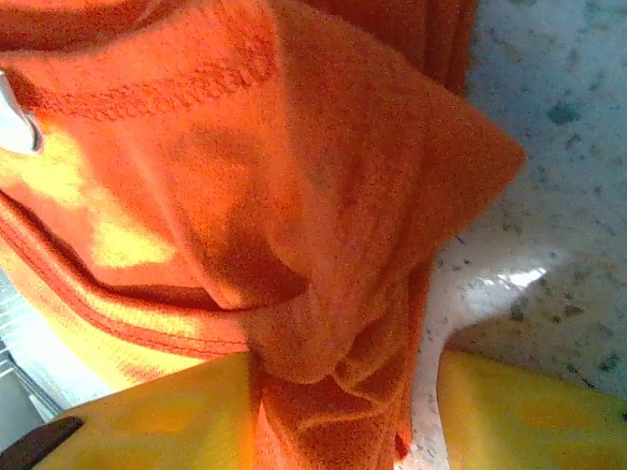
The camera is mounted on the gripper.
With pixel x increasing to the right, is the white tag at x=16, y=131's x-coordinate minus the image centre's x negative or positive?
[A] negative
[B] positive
A
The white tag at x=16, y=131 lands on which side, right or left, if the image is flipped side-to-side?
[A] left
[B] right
B
